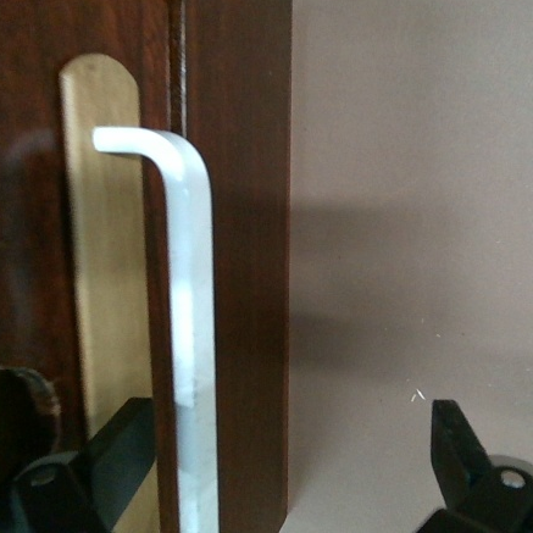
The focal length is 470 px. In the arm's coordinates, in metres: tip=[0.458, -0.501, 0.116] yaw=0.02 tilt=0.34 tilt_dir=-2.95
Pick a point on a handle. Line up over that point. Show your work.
Handle: pixel (188, 300)
Where the gripper would land: (375, 318)
Offset right in the image: about -0.019 m
Offset up in the image: about 0.050 m
Image right, in the arm's axes = (cos(yaw), sin(yaw)) = (cos(0.02), sin(0.02)) = (1.000, 0.020)
Image up, in the arm's axes = (-sin(yaw), cos(yaw)) = (-0.020, 1.000)
Move = offset right * image right + offset up * image up = -0.019 * (1.000, 0.020) + 0.050 * (-0.020, 1.000) = (-0.020, 0.050) m
New position = tip + move = (0.458, -0.501) + (-0.020, 0.050) = (0.438, -0.451) m
Distance to move = sqrt((-0.020)^2 + 0.050^2) = 0.054 m
Lined up already (within 0.02 m)? 0.054 >= 0.02, so no
